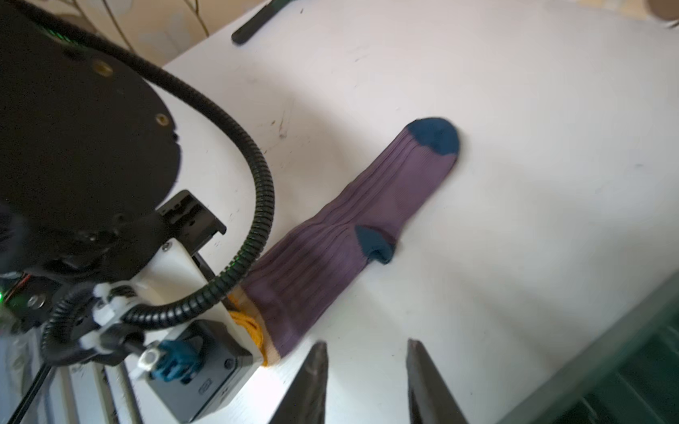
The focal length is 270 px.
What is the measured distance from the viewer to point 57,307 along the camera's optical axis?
0.15m

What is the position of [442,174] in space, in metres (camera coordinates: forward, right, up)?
(0.286, 0.114, 0.038)

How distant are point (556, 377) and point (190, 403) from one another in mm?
232

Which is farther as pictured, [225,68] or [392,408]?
[225,68]

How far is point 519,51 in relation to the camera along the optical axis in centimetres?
34.4

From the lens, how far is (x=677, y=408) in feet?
0.51

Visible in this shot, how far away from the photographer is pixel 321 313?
25.5cm

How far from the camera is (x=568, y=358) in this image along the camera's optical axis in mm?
189

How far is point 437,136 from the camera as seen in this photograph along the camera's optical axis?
30.3 cm

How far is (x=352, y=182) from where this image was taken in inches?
12.27

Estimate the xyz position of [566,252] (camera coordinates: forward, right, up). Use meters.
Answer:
(0.222, 0.200, -0.034)

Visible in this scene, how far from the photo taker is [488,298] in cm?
22.4

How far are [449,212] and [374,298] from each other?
0.359 ft

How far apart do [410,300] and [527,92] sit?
281mm

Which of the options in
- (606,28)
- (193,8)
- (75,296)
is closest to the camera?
(75,296)

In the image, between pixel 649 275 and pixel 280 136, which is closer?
pixel 649 275

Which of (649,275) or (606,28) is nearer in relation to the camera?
(649,275)

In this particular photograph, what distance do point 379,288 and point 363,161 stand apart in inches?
5.62

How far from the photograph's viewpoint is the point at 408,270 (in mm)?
252

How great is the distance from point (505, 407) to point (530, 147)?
0.772ft

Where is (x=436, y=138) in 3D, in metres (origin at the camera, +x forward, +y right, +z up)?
(0.302, 0.113, 0.079)

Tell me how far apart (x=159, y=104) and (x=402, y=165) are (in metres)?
0.24

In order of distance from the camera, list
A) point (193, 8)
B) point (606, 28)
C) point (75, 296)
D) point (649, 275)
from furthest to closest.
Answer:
point (193, 8)
point (606, 28)
point (649, 275)
point (75, 296)
